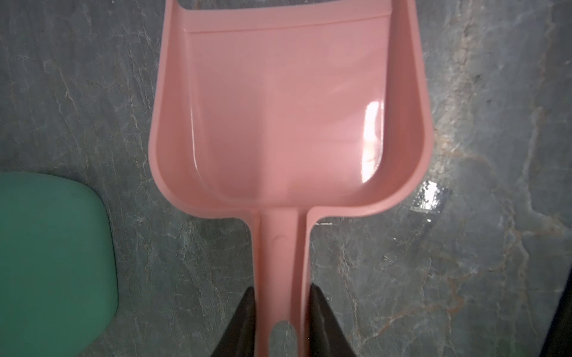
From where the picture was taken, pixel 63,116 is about 221 mm away.
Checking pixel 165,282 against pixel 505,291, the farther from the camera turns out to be pixel 165,282.
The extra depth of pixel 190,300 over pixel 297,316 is 131 mm.
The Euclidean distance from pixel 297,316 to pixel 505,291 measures 155 mm.
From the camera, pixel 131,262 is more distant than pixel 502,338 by 87 mm.
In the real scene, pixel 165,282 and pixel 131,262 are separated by 48 mm, point to point.
